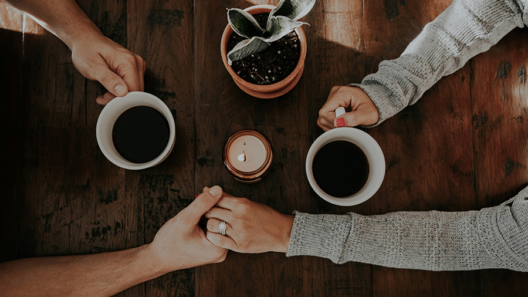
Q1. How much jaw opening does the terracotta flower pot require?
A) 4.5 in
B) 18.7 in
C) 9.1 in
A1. A

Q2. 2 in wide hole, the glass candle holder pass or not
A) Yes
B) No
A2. B

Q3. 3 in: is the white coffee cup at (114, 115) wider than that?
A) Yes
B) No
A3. A

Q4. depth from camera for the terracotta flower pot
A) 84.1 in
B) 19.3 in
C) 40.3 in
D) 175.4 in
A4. B

